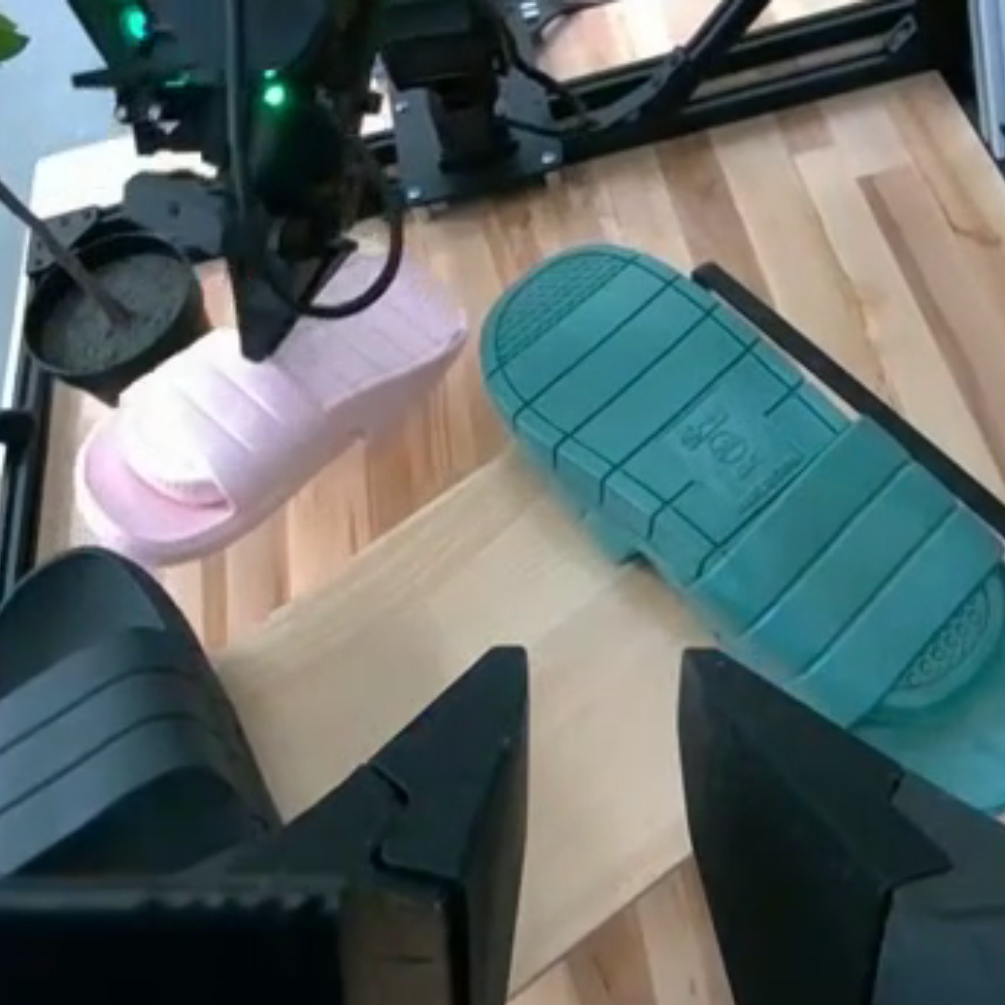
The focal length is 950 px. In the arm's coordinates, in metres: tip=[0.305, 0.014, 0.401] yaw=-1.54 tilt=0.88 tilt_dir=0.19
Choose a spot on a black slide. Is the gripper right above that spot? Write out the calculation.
Black slide: pixel (97, 738)
Going straight down, the gripper lands at: (718, 980)
Gap right in the image ~ -0.199 m
Gap up in the image ~ 0.061 m
Image right, in the arm's axes = (cos(yaw), sin(yaw)) = (cos(-1.54), sin(-1.54)) = (0.031, -1.000)
Image up, in the arm's axes = (-sin(yaw), cos(yaw)) = (1.000, 0.031)
Move = gap right * image right + gap up * image up = -0.199 * (0.031, -1.000) + 0.061 * (1.000, 0.031) = (0.055, 0.201) m
Goal = tip + move = (0.305, 0.014) + (0.055, 0.201) = (0.360, 0.215) m
Length of the move = sqrt(0.055**2 + 0.201**2) = 0.208 m
Lined up (within 0.02 m)? 0.208 >= 0.02, so no
